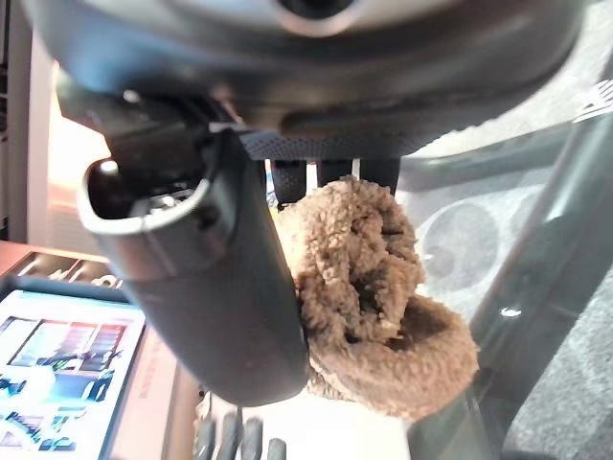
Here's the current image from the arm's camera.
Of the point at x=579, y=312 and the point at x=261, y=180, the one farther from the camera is the point at x=579, y=312.
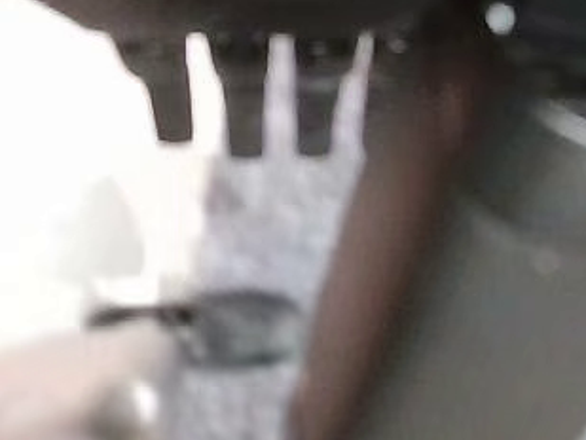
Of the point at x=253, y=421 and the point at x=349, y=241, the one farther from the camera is the point at x=253, y=421.
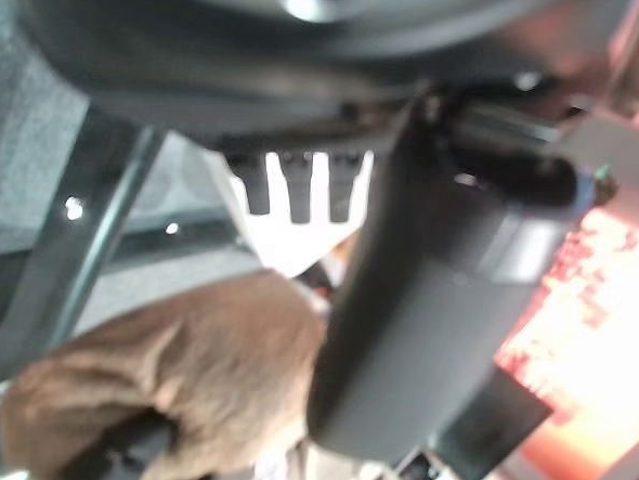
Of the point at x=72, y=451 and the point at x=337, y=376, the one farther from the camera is the point at x=72, y=451.
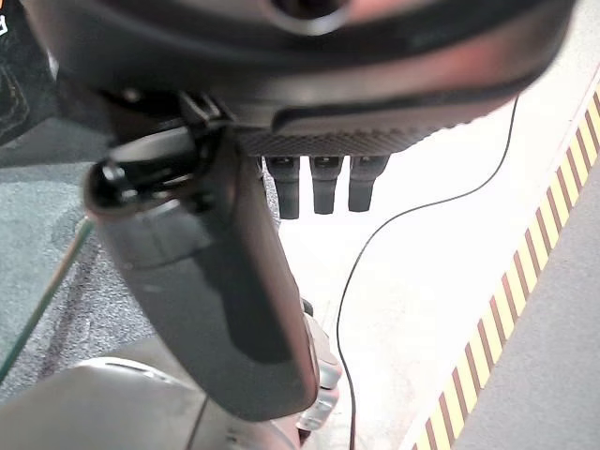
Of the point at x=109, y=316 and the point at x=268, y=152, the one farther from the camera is the point at x=109, y=316.
